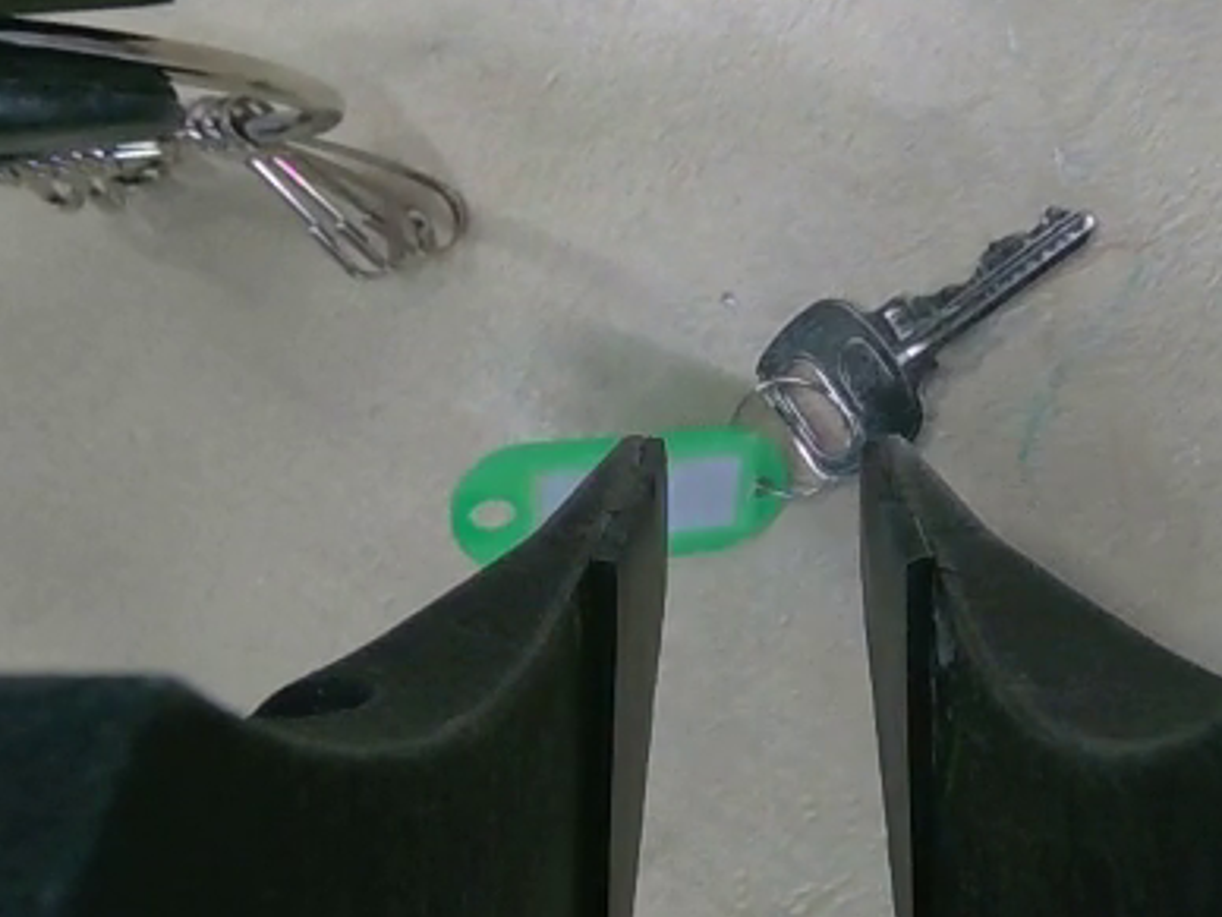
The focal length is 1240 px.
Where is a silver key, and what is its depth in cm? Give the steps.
Position in the image: (845, 367)
Opposite edges: (785, 418), (1094, 229)
Apparent span = √((1094 − 785)² + (418 − 229)²) = 362 px
Physical span ≈ 5.3 cm
Distance from the camera = focal length × physical span ÷ apparent span = 1240 × 5.3 ÷ 362 = 18.2 cm
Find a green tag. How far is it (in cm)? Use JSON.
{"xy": [725, 471], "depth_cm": 18.2}
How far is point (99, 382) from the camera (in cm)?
23.2
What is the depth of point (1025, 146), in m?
0.170
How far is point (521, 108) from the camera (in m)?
0.195
